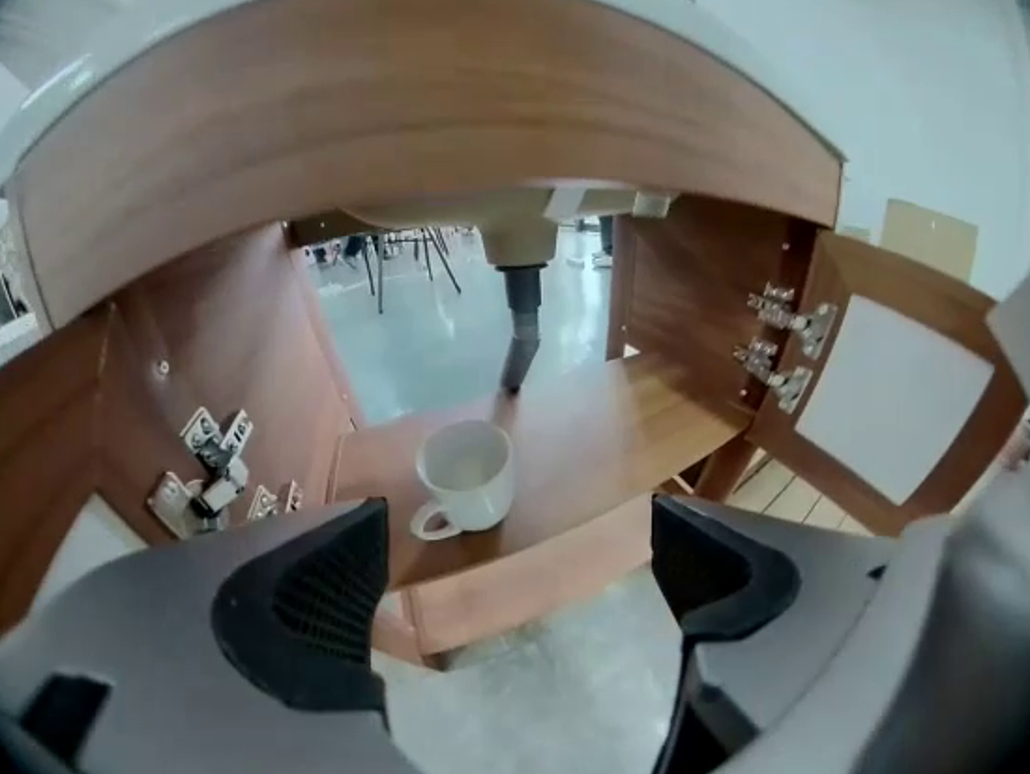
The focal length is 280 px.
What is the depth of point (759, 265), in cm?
28.1
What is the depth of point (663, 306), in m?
0.453
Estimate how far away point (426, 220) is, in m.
0.179
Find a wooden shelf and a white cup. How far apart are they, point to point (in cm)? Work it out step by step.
Wooden shelf: at (628, 430), depth ≈ 33.2 cm
White cup: at (465, 478), depth ≈ 24.5 cm
Offset across the image ≈ 18.4 cm
Depth offset = 33.2 - 24.5 = 8.7 cm
Total distance = √(offset across the image² + depth offset²) = √(18.4² + 8.7²) = 20.4 cm
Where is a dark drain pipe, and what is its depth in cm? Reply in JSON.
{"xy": [521, 327], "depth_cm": 30.6}
